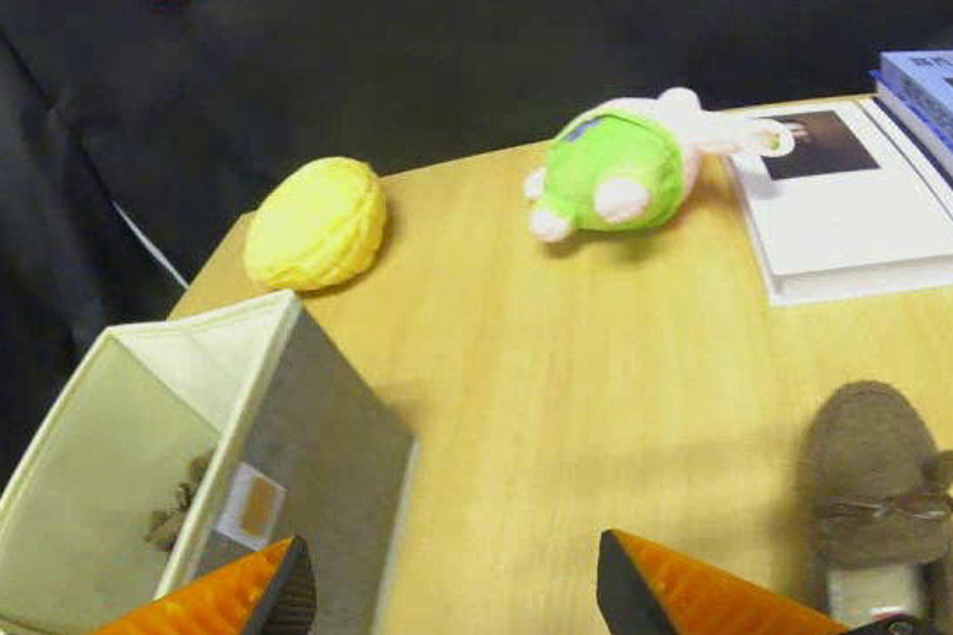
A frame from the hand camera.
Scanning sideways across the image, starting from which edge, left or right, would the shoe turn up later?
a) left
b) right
a
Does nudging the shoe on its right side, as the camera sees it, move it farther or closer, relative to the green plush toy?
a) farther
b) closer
b
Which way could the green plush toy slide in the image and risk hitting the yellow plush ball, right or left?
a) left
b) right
a
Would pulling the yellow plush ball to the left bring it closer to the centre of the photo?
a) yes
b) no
b
